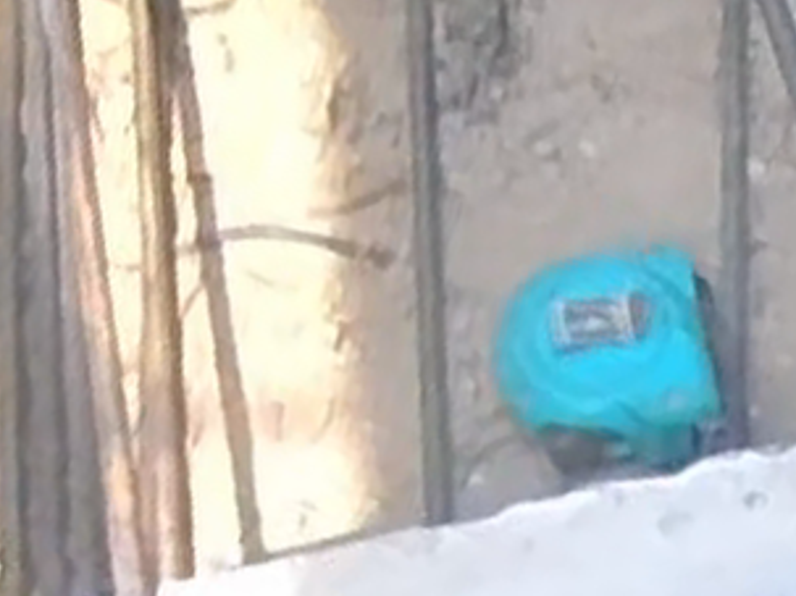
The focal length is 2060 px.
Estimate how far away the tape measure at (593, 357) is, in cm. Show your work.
Edge pixels: (490, 357), (716, 357)
Real size ≈ 7.3 cm
Size in pixels = 716 − 490 = 226 px
Distance = focal length × real size ÷ size in pixels = 2060 × 7.3 ÷ 226 = 66.5 cm
